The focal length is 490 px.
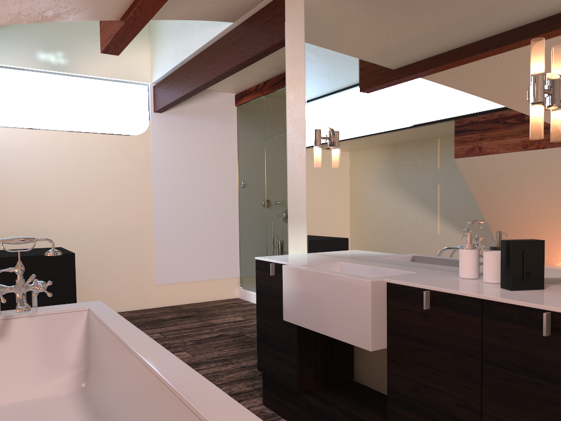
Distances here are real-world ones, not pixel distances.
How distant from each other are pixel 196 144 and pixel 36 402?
3.98 meters

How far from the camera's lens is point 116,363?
1856mm

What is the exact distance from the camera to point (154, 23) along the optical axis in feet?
17.4

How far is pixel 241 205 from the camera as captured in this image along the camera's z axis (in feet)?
19.4

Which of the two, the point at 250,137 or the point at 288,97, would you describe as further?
the point at 250,137

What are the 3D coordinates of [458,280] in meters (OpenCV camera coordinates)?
(0.65, 0.19, 1.78)

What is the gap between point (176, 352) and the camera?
3.80 metres

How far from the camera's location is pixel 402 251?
2.26 metres

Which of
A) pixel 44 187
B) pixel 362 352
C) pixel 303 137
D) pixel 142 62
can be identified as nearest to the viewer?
pixel 362 352

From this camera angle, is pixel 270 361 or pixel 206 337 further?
pixel 206 337

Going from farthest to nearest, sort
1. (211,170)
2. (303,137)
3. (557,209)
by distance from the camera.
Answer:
(211,170) > (303,137) > (557,209)

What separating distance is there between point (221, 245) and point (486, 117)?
435cm

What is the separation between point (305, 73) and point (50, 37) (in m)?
3.34

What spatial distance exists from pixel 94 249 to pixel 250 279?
1788mm

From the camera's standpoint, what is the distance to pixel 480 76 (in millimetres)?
1887

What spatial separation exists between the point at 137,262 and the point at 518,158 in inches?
174

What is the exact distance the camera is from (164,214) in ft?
18.1

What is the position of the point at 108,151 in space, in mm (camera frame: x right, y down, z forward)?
(-1832, -835, 5177)

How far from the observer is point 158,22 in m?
5.18

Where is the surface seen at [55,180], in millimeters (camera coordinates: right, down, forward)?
(-2279, -504, 4907)

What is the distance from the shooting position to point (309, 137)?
286cm

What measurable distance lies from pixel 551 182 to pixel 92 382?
204 centimetres

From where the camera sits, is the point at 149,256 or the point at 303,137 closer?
the point at 303,137
